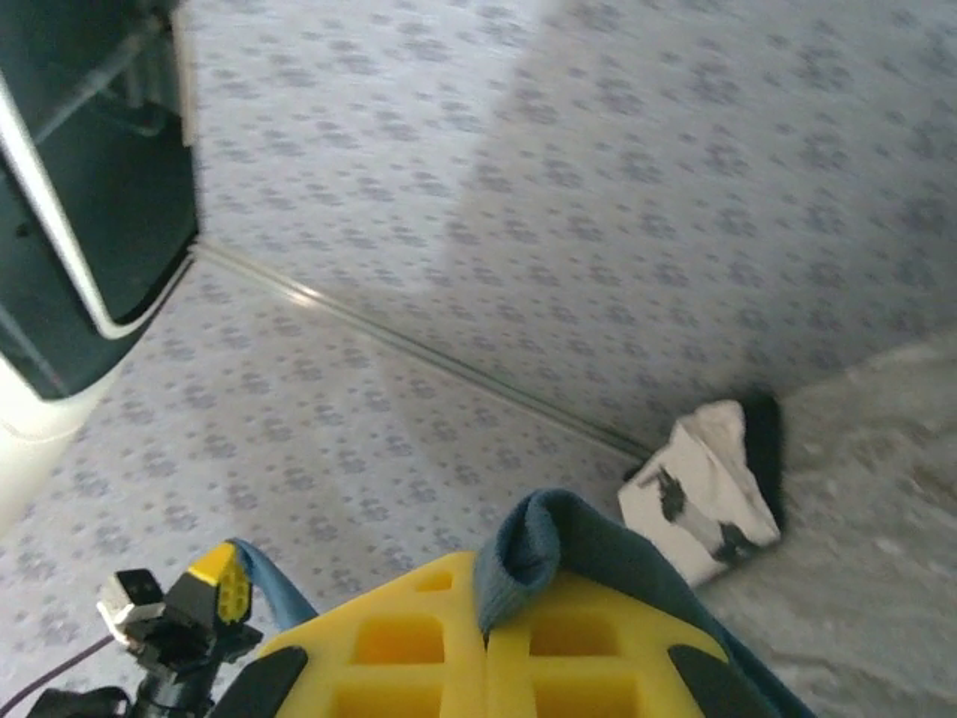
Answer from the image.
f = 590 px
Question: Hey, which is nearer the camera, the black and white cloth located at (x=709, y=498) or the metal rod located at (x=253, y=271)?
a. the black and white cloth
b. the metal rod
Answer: a

